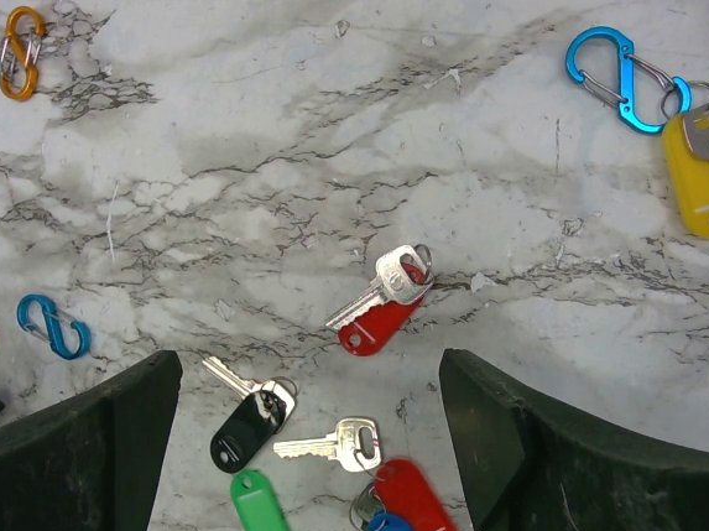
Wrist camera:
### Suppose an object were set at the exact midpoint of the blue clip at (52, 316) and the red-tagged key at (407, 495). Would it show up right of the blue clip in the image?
Yes.

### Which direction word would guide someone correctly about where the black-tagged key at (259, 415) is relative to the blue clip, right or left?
Right.

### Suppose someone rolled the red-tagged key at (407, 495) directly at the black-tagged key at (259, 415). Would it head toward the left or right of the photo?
Left.

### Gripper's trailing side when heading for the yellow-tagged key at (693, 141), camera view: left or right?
Left.

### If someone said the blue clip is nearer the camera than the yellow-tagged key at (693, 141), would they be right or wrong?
Wrong.

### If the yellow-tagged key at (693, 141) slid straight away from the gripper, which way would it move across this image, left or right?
Right.

